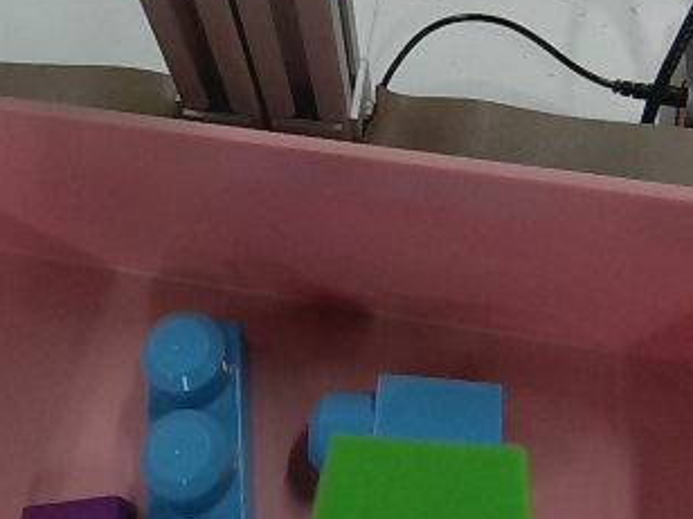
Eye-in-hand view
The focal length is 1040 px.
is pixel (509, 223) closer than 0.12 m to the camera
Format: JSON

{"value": false}

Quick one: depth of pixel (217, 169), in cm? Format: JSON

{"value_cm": 29.8}

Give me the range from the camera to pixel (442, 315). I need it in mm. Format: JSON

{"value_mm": 356}

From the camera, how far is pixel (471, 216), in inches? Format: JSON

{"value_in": 11.5}

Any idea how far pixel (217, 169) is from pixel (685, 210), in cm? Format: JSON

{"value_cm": 12.8}

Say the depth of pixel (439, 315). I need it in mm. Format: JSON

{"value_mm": 357}

